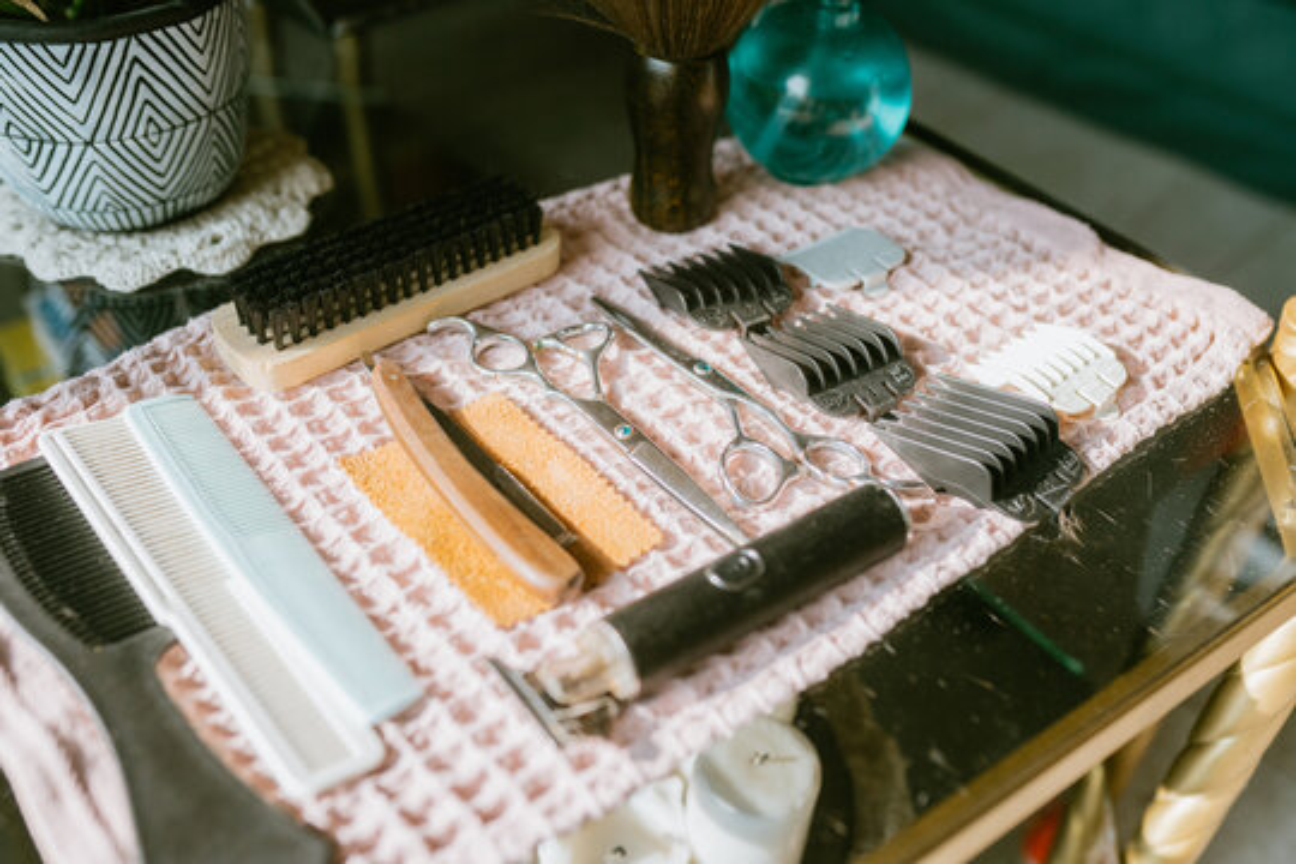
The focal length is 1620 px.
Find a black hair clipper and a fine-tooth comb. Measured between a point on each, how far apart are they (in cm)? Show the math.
Black hair clipper: pixel (709, 613), depth ≈ 55.3 cm
Fine-tooth comb: pixel (236, 589), depth ≈ 57.7 cm
Gap in the image plane ≈ 16.7 cm
Depth gap = 57.7 - 55.3 = 2.4 cm
Straight-line distance = √(gap in the image plane² + depth gap²) = √(16.7² + 2.4²) = 16.9 cm
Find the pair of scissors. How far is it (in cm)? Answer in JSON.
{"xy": [745, 445], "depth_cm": 64.4}
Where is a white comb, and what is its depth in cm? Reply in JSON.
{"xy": [210, 610], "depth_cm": 56.8}
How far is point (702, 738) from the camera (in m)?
0.548
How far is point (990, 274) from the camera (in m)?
0.758
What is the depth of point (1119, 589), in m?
0.612
